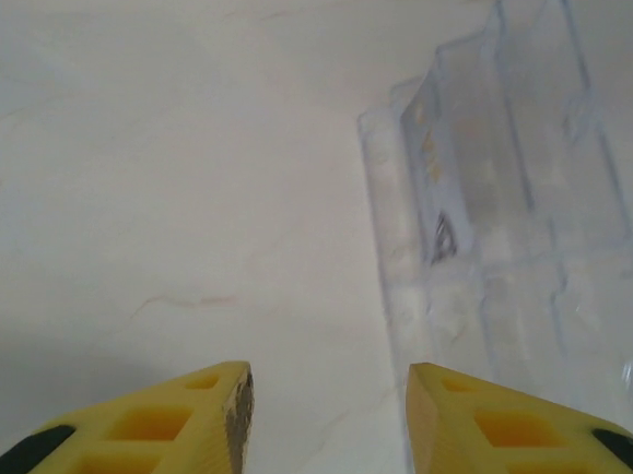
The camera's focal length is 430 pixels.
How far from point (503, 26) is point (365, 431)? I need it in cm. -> 25.5
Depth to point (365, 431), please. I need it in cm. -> 24.9
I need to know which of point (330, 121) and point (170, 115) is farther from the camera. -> point (170, 115)
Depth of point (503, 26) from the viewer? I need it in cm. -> 25.4
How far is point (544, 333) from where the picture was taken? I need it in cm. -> 22.5
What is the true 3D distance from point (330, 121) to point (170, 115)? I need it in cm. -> 13.3
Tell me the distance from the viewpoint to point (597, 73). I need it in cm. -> 23.3
